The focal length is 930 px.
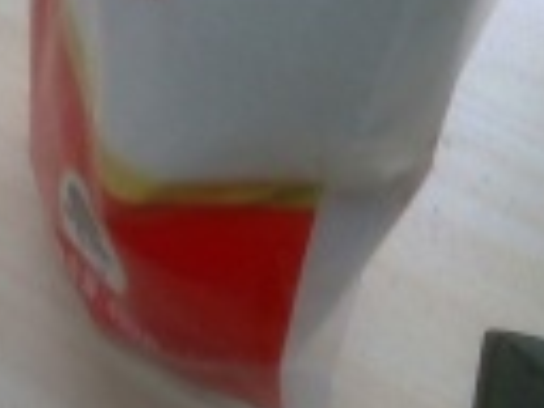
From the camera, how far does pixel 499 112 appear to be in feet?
0.836

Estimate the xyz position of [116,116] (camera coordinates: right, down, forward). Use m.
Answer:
(-0.021, -0.011, 0.122)

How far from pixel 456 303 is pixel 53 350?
0.085 m

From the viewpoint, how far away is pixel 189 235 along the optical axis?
12.5cm

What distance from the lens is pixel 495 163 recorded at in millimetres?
239

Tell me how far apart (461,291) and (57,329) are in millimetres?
86

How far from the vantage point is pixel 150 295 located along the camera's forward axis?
0.136 metres

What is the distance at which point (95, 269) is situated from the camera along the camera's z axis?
0.145 meters

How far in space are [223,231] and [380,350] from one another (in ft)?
0.249

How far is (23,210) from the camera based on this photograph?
0.651 feet

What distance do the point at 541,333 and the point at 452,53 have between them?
0.107 meters

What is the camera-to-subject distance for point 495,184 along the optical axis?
233 millimetres

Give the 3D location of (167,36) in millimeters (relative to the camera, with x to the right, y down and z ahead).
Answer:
(-13, -20, 112)

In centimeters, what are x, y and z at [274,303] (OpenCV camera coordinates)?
(0.0, 1.4, 12.9)

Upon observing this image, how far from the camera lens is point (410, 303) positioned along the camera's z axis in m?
0.200

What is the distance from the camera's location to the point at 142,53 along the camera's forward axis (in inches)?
4.54
